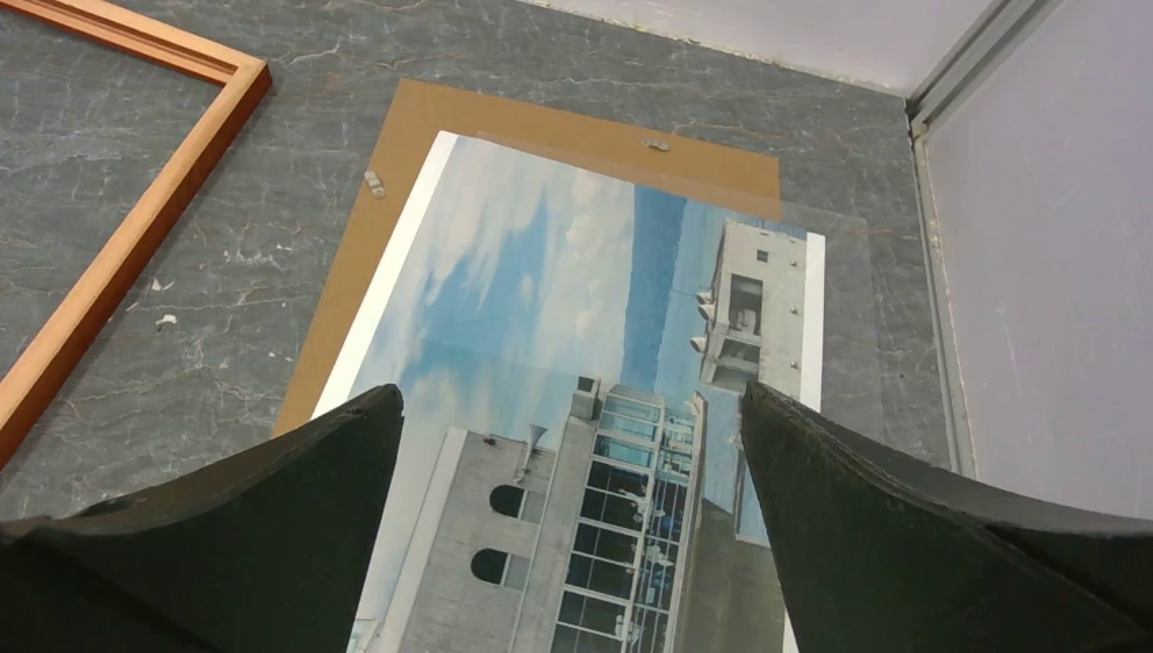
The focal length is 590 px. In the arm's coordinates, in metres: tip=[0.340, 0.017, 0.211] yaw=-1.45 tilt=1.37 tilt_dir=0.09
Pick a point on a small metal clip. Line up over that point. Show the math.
Small metal clip: at (370, 176)
Spot straight below the gripper: (517, 523)
Offset right in the image ≈ -0.113 m
Offset up in the image ≈ 0.227 m
Image right, in the arm's axes = (cos(yaw), sin(yaw)) = (cos(-1.45), sin(-1.45)) = (0.121, -0.993)
Image up, in the arm's axes = (-sin(yaw), cos(yaw)) = (0.993, 0.121)
Move = offset right × image right + offset up × image up = -0.113 × (0.121, -0.993) + 0.227 × (0.993, 0.121) = (0.212, 0.140) m
Goal = tip + move = (0.340, 0.017) + (0.212, 0.140) = (0.552, 0.157) m
Length of the move = √(0.212² + 0.140²) = 0.254 m
Lined up before the move (within 0.02 m)? 0.254 ≥ 0.02, so no
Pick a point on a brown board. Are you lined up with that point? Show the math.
Brown board: at (710, 173)
Spot straight below the gripper: (517, 523)
Offset right in the image ≈ 0.136 m
Offset up in the image ≈ 0.263 m
Image right, in the arm's axes = (cos(yaw), sin(yaw)) = (cos(-1.45), sin(-1.45)) = (0.121, -0.993)
Image up, in the arm's axes = (-sin(yaw), cos(yaw)) = (0.993, 0.121)
Move = offset right × image right + offset up × image up = 0.136 × (0.121, -0.993) + 0.263 × (0.993, 0.121) = (0.278, -0.103) m
Goal = tip + move = (0.340, 0.017) + (0.278, -0.103) = (0.618, -0.086) m
Length of the move = √(0.278² + (-0.103)²) = 0.296 m
Lined up (within 0.02 m)? 0.296 ≥ 0.02, so no
